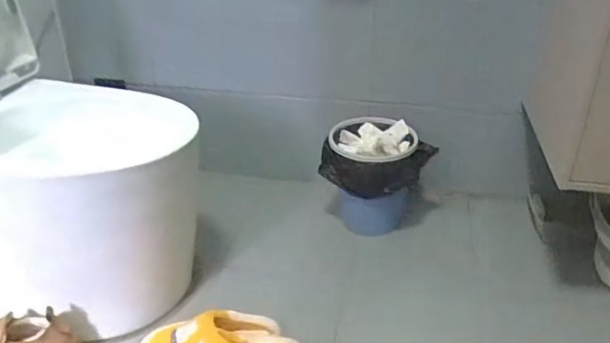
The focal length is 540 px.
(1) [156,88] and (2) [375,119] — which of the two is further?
(1) [156,88]

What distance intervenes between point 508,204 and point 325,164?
504 millimetres

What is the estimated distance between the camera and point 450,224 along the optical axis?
136.2 cm

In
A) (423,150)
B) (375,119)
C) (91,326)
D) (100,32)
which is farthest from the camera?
(100,32)

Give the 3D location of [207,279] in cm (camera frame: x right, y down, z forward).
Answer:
(-20.7, 23.5, 120.4)

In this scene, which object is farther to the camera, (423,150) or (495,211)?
(495,211)

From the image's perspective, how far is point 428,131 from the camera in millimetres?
1361

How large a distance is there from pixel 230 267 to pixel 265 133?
0.472 metres

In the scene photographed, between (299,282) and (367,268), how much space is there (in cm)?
17.6

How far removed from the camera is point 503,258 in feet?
4.178

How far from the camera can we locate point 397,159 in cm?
119.0

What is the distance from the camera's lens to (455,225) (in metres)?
1.355

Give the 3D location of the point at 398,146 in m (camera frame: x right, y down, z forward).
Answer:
(0.222, -0.059, 1.244)

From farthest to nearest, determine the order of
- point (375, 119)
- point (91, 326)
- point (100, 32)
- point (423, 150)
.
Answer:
point (100, 32), point (375, 119), point (423, 150), point (91, 326)

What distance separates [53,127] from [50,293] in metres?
0.320

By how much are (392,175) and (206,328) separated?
511 mm

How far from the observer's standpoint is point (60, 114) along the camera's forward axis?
112.4cm

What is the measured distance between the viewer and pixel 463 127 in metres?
1.349

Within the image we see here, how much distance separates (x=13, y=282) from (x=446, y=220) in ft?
3.116

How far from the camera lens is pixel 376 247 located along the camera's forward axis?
1.339 meters

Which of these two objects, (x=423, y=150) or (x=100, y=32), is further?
(x=100, y=32)

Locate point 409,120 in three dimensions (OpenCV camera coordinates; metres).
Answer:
(0.266, -0.129, 1.331)

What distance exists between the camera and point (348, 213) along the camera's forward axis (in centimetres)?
130.8
